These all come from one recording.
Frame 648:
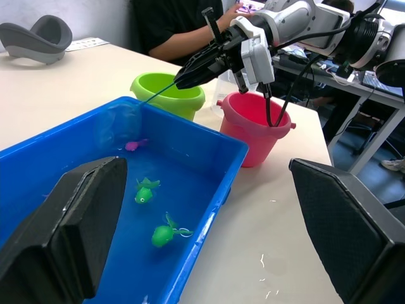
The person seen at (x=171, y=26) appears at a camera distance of 94 centimeters.
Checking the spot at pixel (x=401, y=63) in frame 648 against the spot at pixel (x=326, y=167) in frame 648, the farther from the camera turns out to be the spot at pixel (x=401, y=63) in frame 648.
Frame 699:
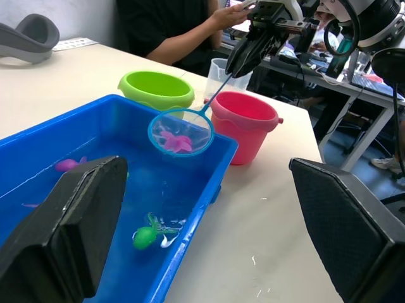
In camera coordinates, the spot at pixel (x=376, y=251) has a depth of 6 centimeters.
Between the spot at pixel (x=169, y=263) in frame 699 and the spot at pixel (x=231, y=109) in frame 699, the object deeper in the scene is the spot at pixel (x=231, y=109) in frame 699.
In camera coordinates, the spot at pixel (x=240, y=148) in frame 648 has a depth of 32 centimeters.
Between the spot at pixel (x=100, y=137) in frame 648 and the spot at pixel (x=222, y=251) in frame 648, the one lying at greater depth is the spot at pixel (x=100, y=137) in frame 648.
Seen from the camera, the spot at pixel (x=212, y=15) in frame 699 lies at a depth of 90 centimeters.
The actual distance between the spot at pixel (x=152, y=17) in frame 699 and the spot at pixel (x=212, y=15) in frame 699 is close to 22 centimeters.
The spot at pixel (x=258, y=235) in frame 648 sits 31 centimeters from the camera.
